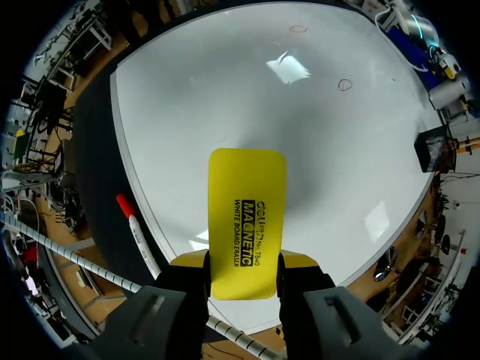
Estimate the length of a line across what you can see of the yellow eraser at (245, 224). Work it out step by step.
Actual size ≈ 4.3 cm
Opposite edges: (208, 224), (282, 224)
Size in the image = 282 - 208 = 74 px
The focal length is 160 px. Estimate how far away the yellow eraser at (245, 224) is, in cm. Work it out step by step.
Distance from the camera = focal length × actual size / size in the image = 160 × 4.3 / 74 = 9.3 cm
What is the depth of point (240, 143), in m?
0.178
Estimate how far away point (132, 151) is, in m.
0.181
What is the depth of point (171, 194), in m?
0.178
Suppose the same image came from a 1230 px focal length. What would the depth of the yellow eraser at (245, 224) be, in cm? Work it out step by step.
Distance from the camera = focal length × actual size / size in the image = 1230 × 4.3 / 74 = 71.5 cm
